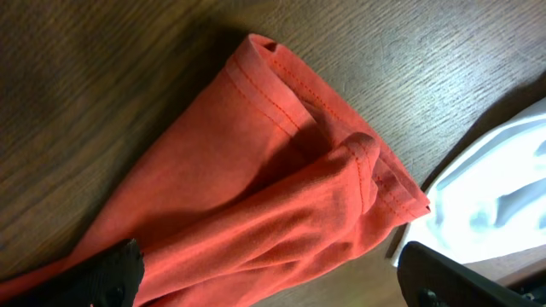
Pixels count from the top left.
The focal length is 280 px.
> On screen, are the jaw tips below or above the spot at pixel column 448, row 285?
above
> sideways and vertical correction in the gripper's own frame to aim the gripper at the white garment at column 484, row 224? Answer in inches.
5.9in to the right, 2.2in down
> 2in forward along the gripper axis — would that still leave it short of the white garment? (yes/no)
yes
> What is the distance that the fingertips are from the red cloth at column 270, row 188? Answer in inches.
2.1in
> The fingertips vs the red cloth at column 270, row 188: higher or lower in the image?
lower
